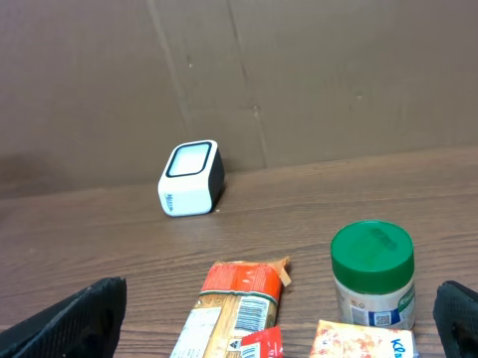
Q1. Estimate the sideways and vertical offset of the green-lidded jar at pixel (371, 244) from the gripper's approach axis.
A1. Aligning the claw with the green-lidded jar at pixel (371, 244) in the gripper's own frame takes 7.2 cm right and 8.7 cm down.

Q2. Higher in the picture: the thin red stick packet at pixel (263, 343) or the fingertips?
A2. In the picture, the fingertips appear higher than the thin red stick packet at pixel (263, 343).

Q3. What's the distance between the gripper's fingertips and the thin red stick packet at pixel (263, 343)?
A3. About 18.7 cm from the thin red stick packet at pixel (263, 343).

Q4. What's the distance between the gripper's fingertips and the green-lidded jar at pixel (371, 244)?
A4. About 18.4 cm from the green-lidded jar at pixel (371, 244).

